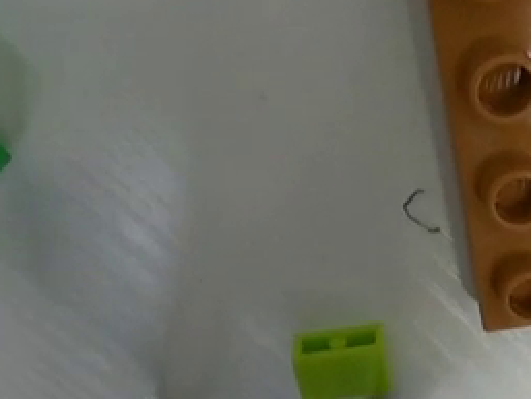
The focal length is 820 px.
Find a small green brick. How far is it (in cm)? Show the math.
Position in the image: (339, 364)
Endpoints: (294, 370), (386, 359)
Size in the image = sqrt((386 - 294)^2 + (370 - 359)^2) = 93 px
True size ≈ 1.6 cm
Distance = focal length * true size / size in the image = 820 * 1.6 / 93 = 14.1 cm
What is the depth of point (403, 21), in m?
0.11
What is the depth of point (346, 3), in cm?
11.4
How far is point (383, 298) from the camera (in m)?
0.14
